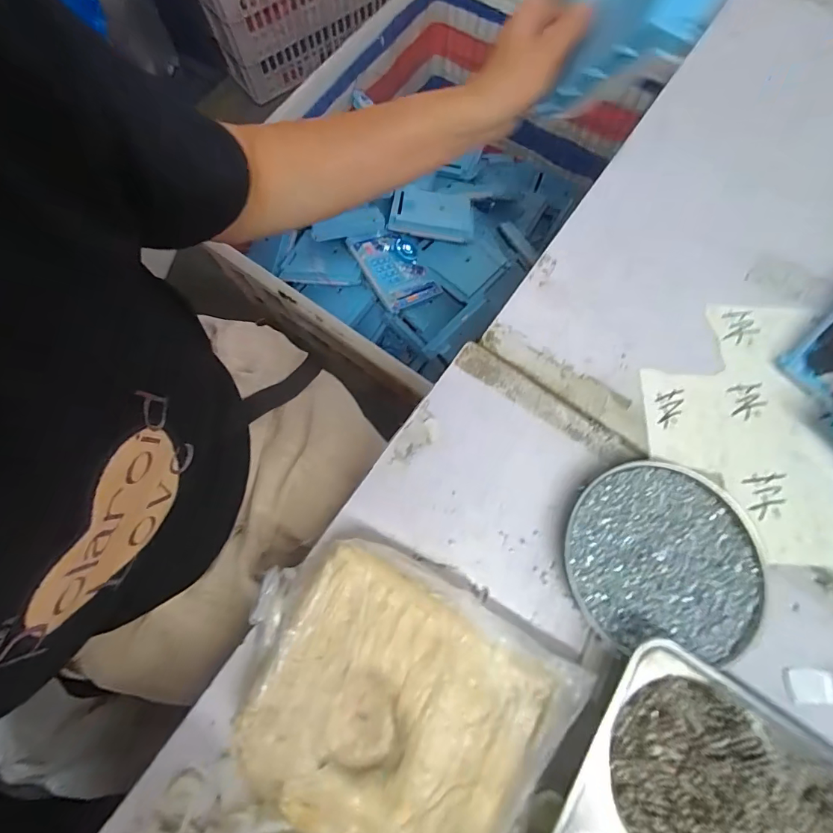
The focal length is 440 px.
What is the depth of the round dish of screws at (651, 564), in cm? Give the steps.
Edges: (628, 462), (628, 656)
Real span ≈ 14.4 cm
Span in pixels = 656 − 462 = 194 px
Depth = focal length × real span / span in pixels = 440 × 14.4 / 194 = 32.7 cm
